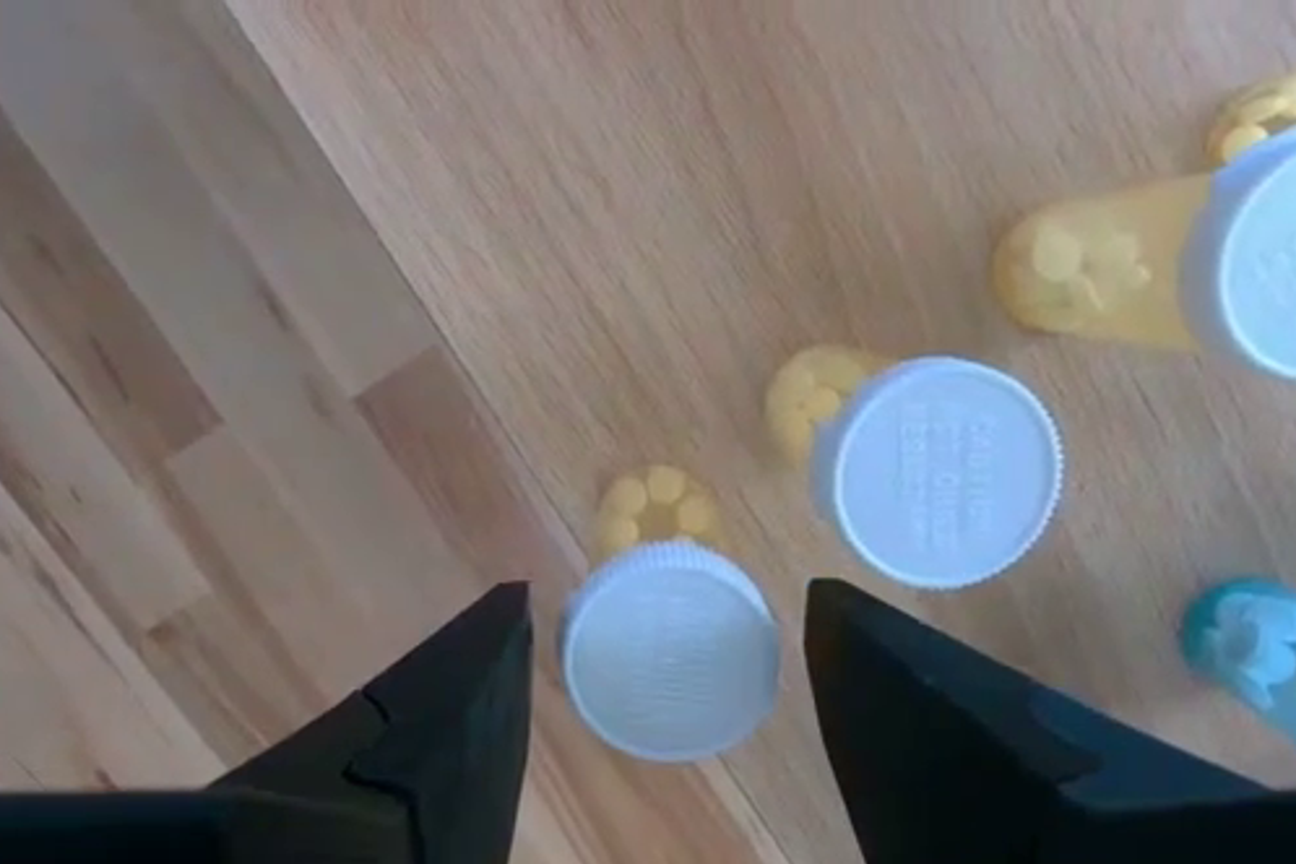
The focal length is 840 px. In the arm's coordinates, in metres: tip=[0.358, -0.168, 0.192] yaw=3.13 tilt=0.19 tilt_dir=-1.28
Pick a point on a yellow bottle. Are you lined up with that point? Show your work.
Yellow bottle: pixel (667, 651)
Spot straight below the gripper: (685, 614)
Error right in the picture: about -0.002 m
Error up in the picture: about -0.001 m
Picture right, in the arm's axes = (cos(yaw), sin(yaw)) = (cos(3.13), sin(3.13)) = (-1.000, 0.012)
Picture up, in the arm's axes = (-sin(yaw), cos(yaw)) = (-0.012, -1.000)
Move = error right * picture right + error up * picture up = -0.002 * (-1.000, 0.012) + (-0.001) * (-0.012, -1.000) = (0.002, 0.001) m
New position = tip + move = (0.358, -0.168) + (0.002, 0.001) = (0.360, -0.167) m
Distance to move = sqrt(0.002^2 + 0.001^2) = 0.002 m
Lined up (within 0.02 m)? 0.002 < 0.02, so yes
